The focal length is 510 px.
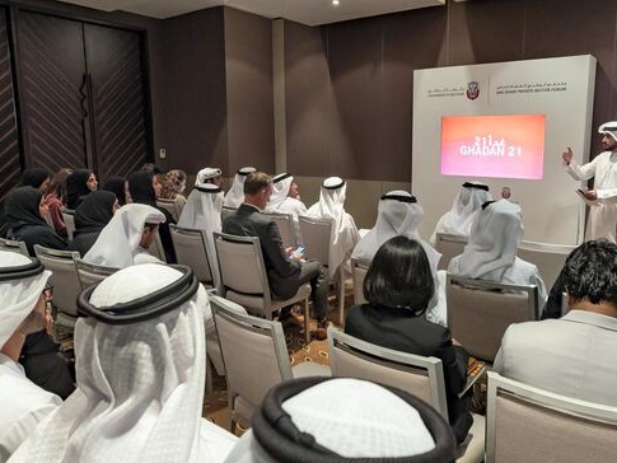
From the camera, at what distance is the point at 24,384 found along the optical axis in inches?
58.1

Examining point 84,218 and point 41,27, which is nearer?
point 84,218

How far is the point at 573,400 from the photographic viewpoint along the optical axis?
3.73ft

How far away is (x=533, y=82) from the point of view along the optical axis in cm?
530

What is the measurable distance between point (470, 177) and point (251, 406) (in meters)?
4.65

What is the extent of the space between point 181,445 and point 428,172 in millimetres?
5709

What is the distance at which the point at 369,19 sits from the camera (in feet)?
23.6

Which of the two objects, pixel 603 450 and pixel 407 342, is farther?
pixel 407 342

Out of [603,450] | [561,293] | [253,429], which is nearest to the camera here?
[253,429]

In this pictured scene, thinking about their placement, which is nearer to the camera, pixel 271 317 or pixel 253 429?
pixel 253 429

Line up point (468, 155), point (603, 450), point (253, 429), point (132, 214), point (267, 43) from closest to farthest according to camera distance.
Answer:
1. point (253, 429)
2. point (603, 450)
3. point (132, 214)
4. point (468, 155)
5. point (267, 43)

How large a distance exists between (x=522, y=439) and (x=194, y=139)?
23.6ft

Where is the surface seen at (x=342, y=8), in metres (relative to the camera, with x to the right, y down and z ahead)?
(0.47, -2.97, 6.69)

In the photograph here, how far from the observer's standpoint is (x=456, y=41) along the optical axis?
636cm

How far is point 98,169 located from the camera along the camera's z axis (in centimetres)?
745

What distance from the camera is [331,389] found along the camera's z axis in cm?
58

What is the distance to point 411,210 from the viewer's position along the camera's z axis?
3.40 meters

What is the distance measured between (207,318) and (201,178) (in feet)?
13.4

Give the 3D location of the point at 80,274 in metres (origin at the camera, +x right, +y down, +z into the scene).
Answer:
(-1.23, 0.23, 2.92)

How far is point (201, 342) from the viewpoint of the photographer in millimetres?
1168

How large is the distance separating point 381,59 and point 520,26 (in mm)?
2016

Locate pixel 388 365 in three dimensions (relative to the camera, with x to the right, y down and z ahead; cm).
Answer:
(25, 41, 154)

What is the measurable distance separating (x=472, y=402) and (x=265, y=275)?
152cm
